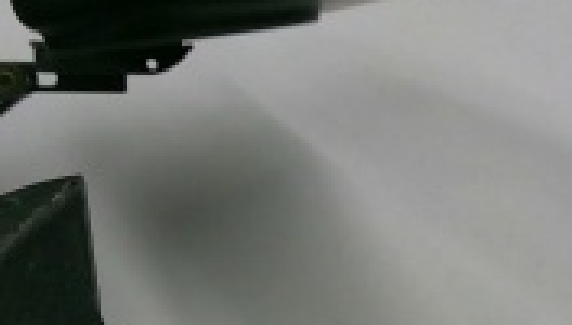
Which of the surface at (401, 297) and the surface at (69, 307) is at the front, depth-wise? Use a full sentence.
Of the surface at (401, 297) and the surface at (69, 307), the camera is closer to the surface at (69, 307).
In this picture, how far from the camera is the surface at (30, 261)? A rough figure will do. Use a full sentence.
The surface at (30, 261) lies at roughly 7 centimeters from the camera.
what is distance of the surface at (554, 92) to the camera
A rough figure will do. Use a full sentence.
Seen from the camera, the surface at (554, 92) lies at a depth of 29 centimeters.
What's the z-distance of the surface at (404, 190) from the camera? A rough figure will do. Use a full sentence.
From where the picture was taken, the surface at (404, 190) is about 27 centimeters away.
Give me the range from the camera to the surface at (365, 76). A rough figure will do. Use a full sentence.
The distance between the lens and the surface at (365, 76) is 32 centimeters.
